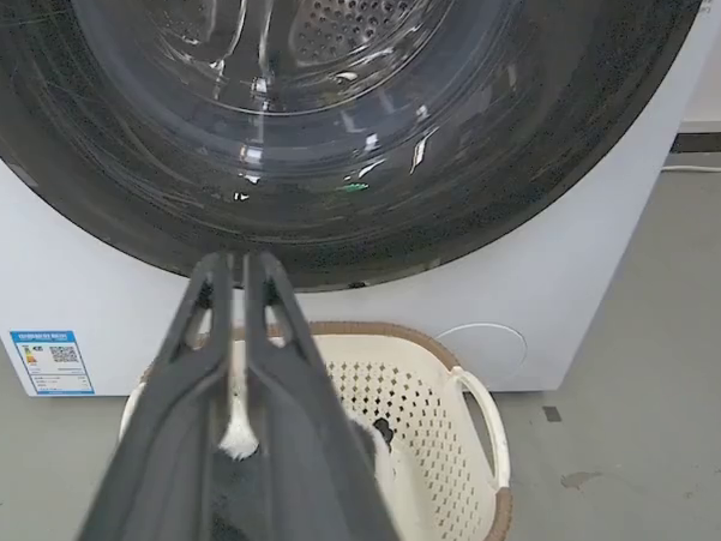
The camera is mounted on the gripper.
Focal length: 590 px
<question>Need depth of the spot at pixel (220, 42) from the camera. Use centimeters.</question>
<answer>43.3 cm</answer>
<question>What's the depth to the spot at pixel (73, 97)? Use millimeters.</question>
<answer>389 mm</answer>
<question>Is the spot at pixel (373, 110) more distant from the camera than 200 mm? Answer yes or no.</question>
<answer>yes</answer>
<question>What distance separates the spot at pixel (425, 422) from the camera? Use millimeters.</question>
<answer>599 mm</answer>
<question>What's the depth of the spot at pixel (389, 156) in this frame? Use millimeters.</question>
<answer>463 mm</answer>
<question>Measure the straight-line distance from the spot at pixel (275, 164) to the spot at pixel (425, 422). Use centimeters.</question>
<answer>29.5 cm</answer>
